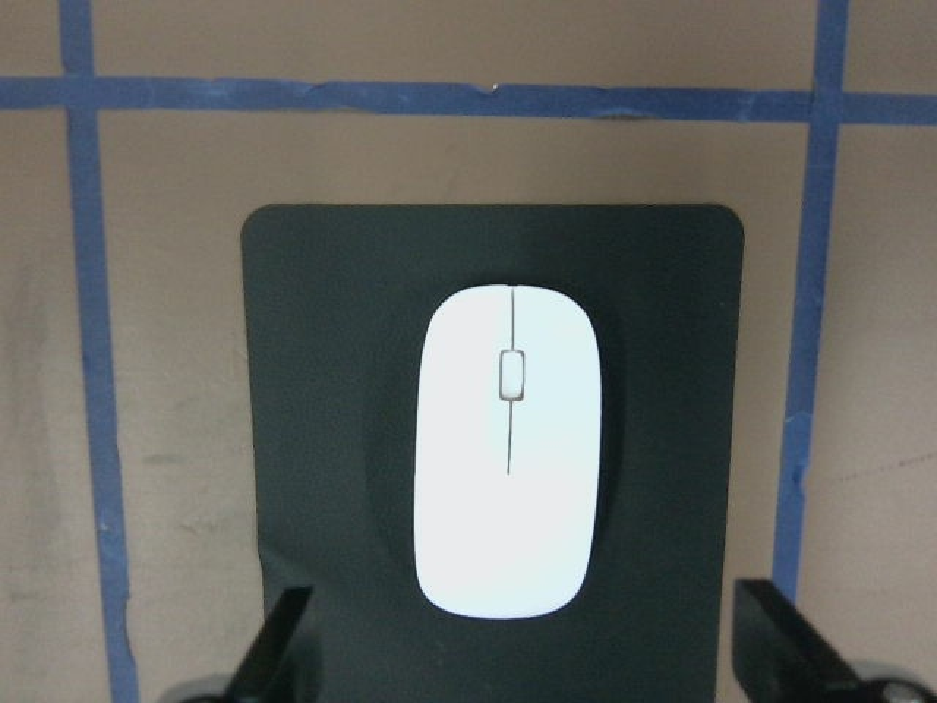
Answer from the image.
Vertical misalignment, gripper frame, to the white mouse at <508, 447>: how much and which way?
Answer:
2.3 centimetres up
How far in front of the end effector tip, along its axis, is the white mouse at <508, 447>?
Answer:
about 5.7 centimetres
